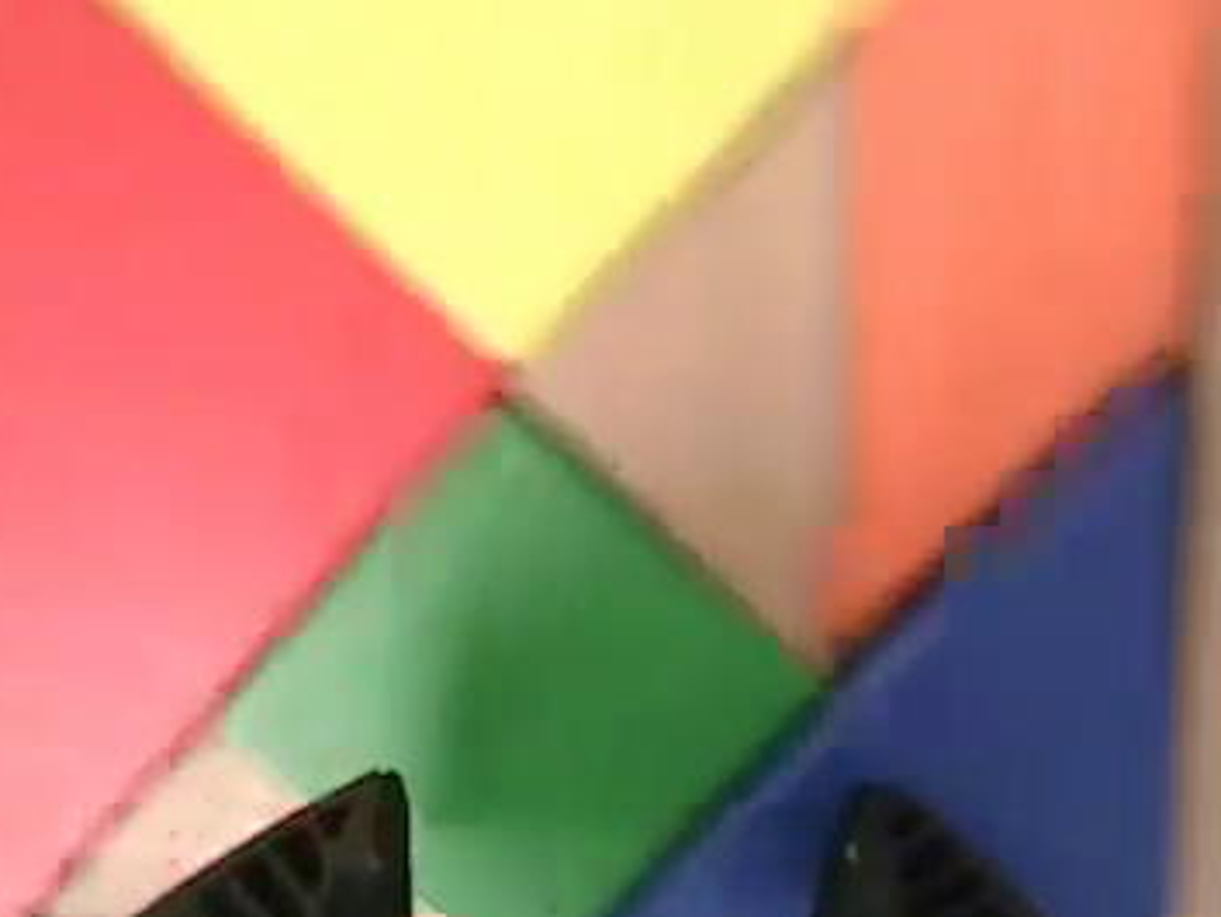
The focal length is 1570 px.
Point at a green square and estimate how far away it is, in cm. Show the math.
Location: (558, 683)
Opposite edges: (357, 555), (672, 841)
Span in the image = √((672 - 357)² + (841 - 555)²) = 425 px
Physical span ≈ 3.8 cm
Depth = focal length × physical span / span in the image = 1570 × 3.8 / 425 = 14.0 cm
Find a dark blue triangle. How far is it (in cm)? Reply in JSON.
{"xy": [1011, 700], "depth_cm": 13.2}
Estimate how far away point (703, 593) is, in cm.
13.4
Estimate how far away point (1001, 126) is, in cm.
12.3
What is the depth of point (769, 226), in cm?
12.8
